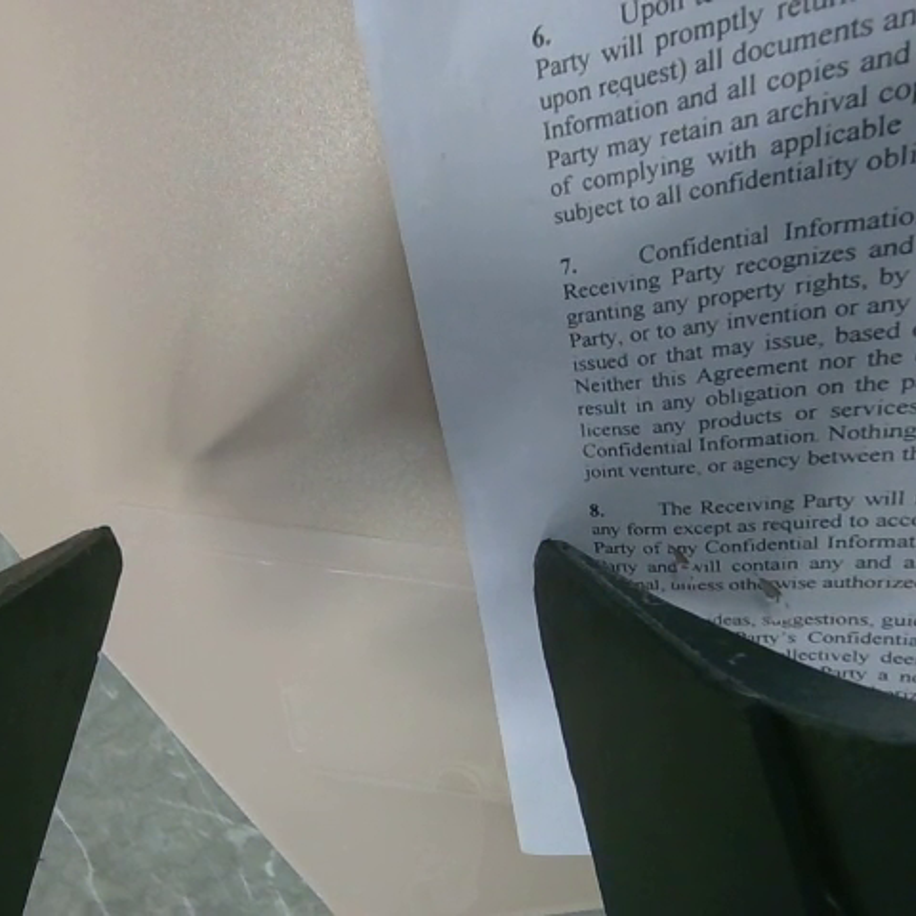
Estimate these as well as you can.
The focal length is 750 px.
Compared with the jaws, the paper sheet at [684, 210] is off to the right.
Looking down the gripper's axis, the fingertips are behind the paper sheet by 23 millimetres.
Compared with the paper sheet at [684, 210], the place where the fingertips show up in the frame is lower.
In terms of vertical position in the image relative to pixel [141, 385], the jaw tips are further down.
